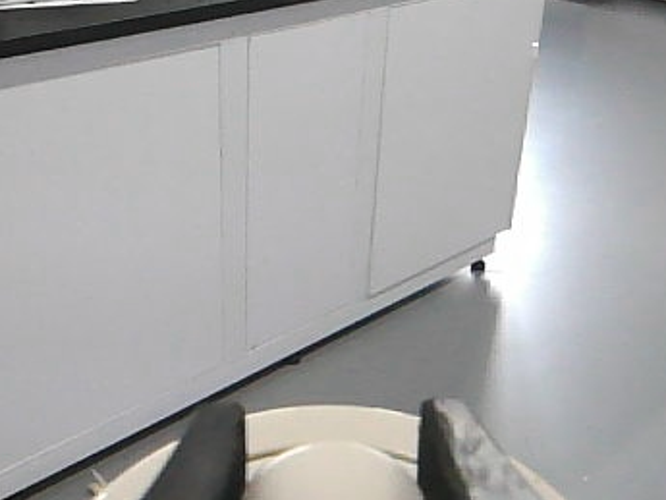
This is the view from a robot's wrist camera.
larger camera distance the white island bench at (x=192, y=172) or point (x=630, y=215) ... Point (x=630, y=215)
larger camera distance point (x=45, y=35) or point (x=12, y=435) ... Point (x=12, y=435)
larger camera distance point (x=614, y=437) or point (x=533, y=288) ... Point (x=533, y=288)
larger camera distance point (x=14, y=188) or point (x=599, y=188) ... Point (x=599, y=188)
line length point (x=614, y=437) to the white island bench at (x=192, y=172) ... 0.93 meters
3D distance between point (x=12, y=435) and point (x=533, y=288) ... 1.28 meters
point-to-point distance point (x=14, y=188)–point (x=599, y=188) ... 1.98 meters
